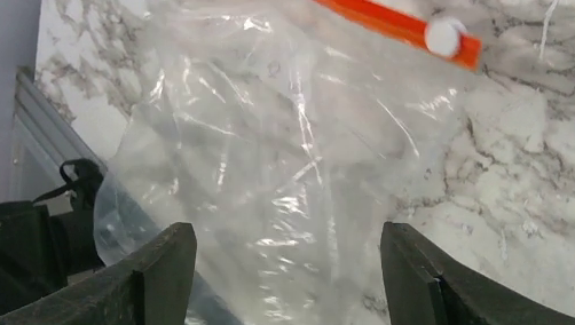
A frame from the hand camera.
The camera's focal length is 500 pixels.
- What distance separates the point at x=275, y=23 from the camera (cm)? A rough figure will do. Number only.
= 34
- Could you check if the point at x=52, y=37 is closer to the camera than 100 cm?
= Yep.
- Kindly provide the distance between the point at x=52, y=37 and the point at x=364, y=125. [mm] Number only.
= 447
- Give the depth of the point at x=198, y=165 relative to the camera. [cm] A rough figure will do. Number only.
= 42
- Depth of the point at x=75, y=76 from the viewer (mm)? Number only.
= 560
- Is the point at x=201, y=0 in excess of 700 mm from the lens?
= Nope.
